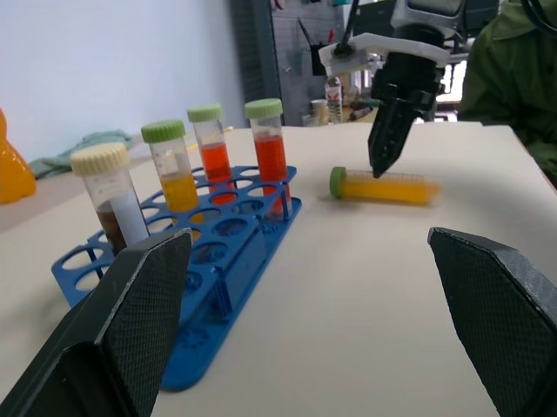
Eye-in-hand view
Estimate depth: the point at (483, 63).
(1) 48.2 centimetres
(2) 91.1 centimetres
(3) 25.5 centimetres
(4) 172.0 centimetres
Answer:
2
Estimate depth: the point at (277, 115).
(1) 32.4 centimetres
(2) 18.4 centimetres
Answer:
1
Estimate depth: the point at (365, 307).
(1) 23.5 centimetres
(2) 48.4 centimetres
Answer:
1
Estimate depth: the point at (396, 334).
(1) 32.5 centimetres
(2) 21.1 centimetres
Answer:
2
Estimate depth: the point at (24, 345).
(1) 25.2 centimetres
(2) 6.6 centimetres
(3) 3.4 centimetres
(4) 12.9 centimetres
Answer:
1
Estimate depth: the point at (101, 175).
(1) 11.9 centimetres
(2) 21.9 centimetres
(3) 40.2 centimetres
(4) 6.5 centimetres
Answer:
2
